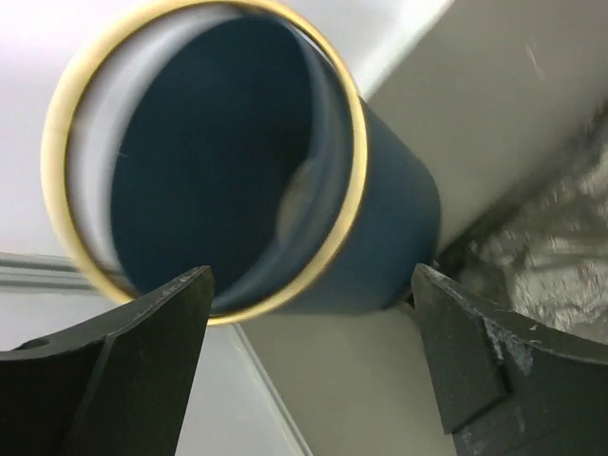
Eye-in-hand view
Report the depth value at the trash bin at 389,223.
1. 29.9 cm
2. 14.4 cm
=> 1
How far into the scene is pixel 557,248, counting from the camera?
1. 13.2 cm
2. 81.5 cm
3. 44.5 cm
4. 24.3 cm
=> 4
Depth reading at pixel 462,311?
1. 1.1 cm
2. 4.9 cm
3. 2.4 cm
4. 10.1 cm
=> 4
Could you check if pixel 512,408 is closer to the camera than 4 cm?
1. No
2. Yes
=> 1
how much behind pixel 501,389 is pixel 441,318
1. 0.9 cm
2. 1.9 cm
3. 3.8 cm
=> 3
